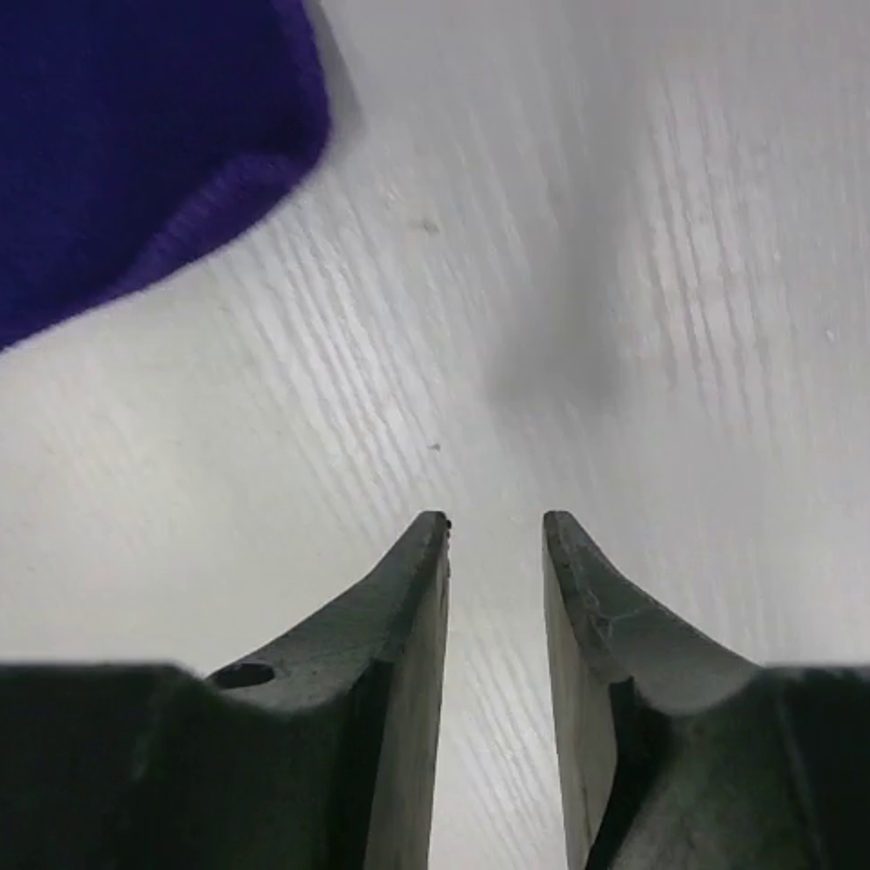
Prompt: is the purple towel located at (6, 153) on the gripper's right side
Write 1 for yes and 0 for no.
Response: 0

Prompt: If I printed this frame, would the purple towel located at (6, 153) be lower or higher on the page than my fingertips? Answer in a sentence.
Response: The purple towel located at (6, 153) is higher in the frame.

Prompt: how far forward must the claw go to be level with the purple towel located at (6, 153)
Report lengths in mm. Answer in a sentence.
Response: The gripper's remaining advance to be level with the purple towel located at (6, 153) is 59 millimeters.

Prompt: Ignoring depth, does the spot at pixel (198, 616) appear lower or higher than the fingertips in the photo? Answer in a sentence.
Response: The spot at pixel (198, 616) is lower in the photo.

